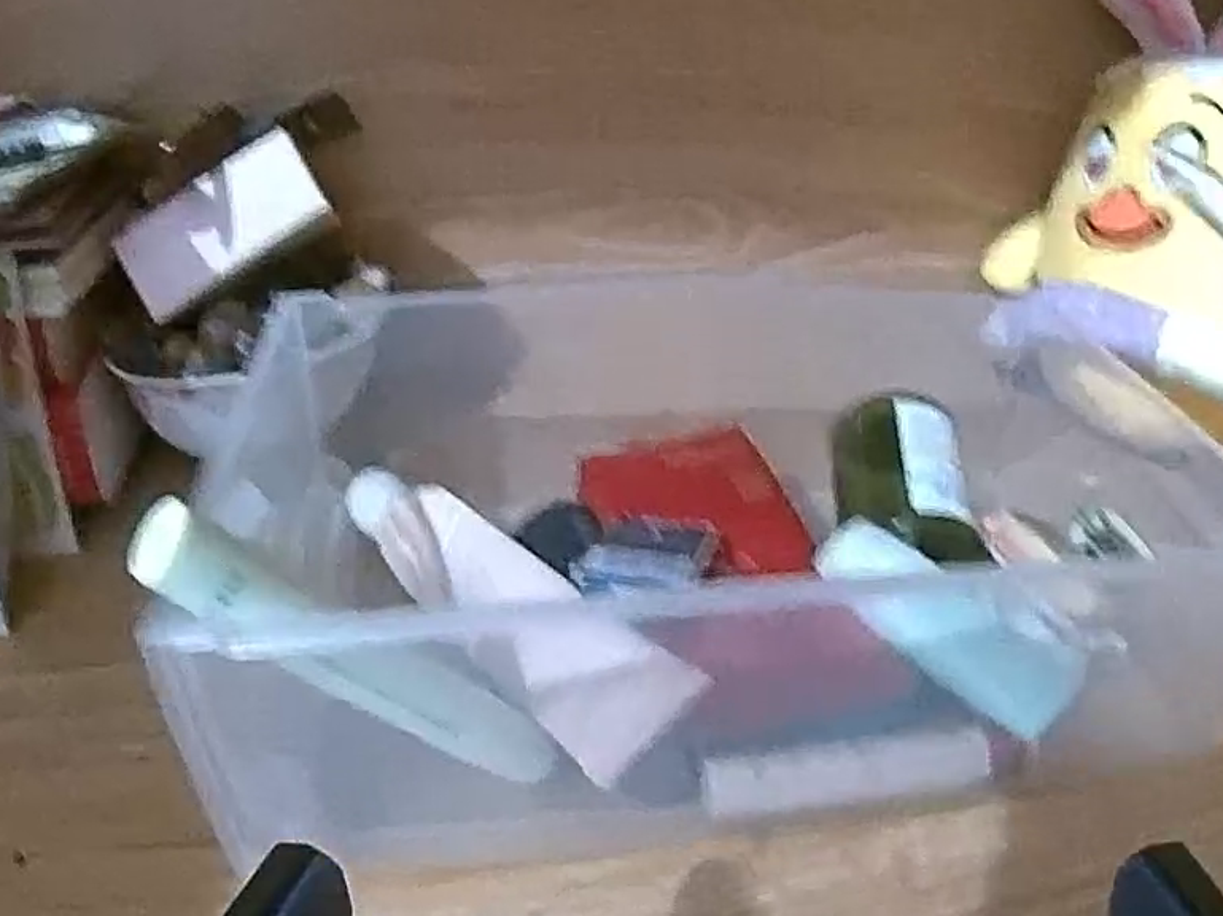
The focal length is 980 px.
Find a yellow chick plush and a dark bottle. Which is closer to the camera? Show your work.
Yellow chick plush: at (1107, 226), depth ≈ 35.5 cm
Dark bottle: at (894, 447), depth ≈ 27.5 cm
Depths: 27.5 < 35.5
Answer: dark bottle
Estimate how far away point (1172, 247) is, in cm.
33.1
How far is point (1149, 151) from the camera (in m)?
0.336
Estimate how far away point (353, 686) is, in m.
0.162
